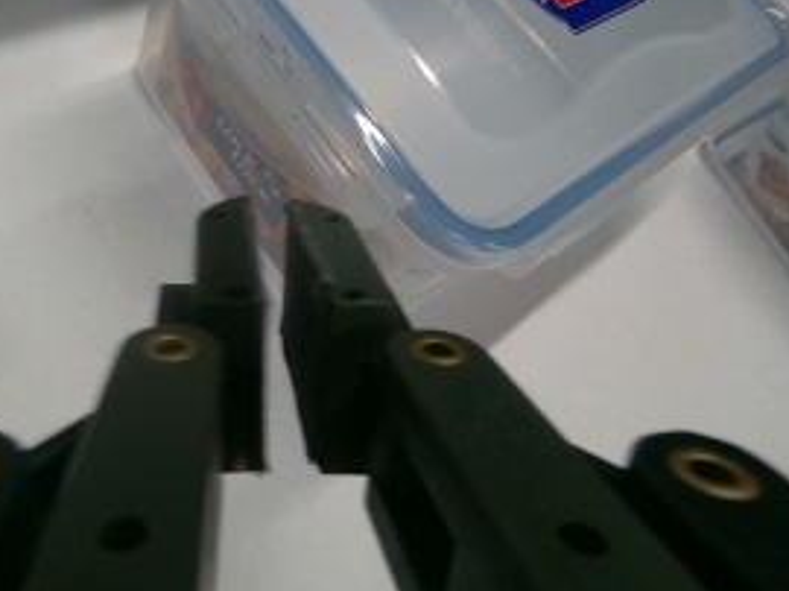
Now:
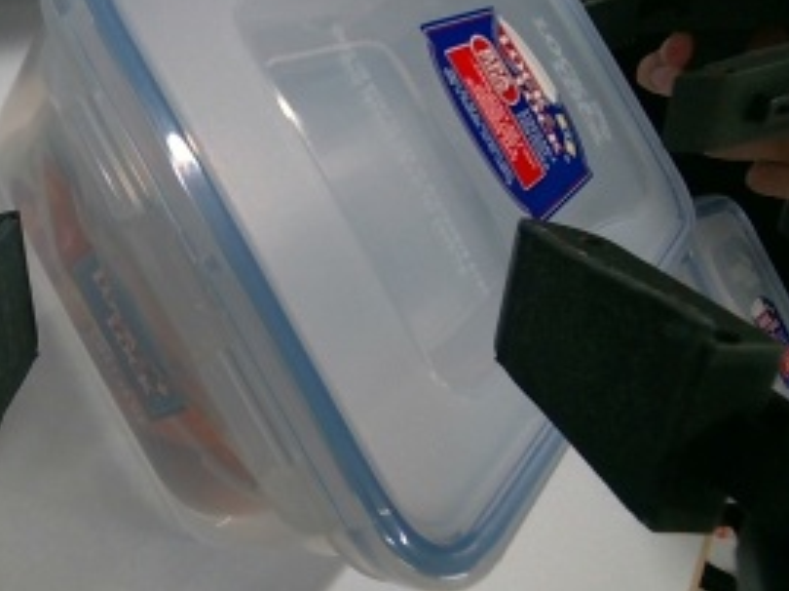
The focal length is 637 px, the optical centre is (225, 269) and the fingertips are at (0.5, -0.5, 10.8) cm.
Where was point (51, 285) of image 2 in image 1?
[191, 151]
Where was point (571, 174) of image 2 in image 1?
out of view
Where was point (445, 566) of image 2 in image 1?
[494, 240]
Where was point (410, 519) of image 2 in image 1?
[460, 220]
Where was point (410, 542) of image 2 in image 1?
[458, 225]
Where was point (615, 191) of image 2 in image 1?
[678, 13]
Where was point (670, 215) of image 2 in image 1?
[764, 34]
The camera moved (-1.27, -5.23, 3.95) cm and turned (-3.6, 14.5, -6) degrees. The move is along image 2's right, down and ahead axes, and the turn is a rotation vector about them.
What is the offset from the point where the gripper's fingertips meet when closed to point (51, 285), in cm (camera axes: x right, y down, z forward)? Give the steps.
Same point in image 1: (191, 151)
Lens distortion: small
Corrected for the turn = (191, 151) rotated by (3.6, -14.5, 6) degrees = (38, 91)
Parallax in y = 91 - 285 = -194 px
Pixels from centre = 91 - 269 = -178 px
Depth = (focal length · move down - pixels from centre · move ahead) / parallax = (637 · (-5.23) - (-178) · 3.95) / (-194) = (-3331.51 - (-703.1)) / (-194) = -2628.41 / (-194) = 13.5 cm
Right of the camera = (x - centre x) · depth / focal length = (51 - 225) · 13.5 / 637 = -3.7 cm
Down from the camera = (y - centre y) · depth / focal length = (285 - 269) · 13.5 / 637 = 0.3 cm
Offset = (right, down, depth) - fingertips = (-3.7, 0.3, 13.5) - (0.5, -0.5, 10.8) = (-4.2, 0.8, 2.7) cm
Between the fingers? no
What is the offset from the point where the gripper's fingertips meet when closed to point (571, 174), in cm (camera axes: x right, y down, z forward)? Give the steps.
Same point in image 1: out of view, so can't triangulate
Depth by eye ≈ 15.8 cm
Right of the camera = (x - centre x) · depth / focal length = (571 - 225) · 15.8 / 637 = 8.6 cm
Down from the camera = (y - centre y) · depth / focal length = (174 - 269) · 15.8 / 637 = -2.4 cm
Offset = (right, down, depth) - fingertips = (8.6, -2.4, 15.8) - (0.5, -0.5, 10.8) = (8.1, -1.9, 5.0) cm
Between the fingers? no
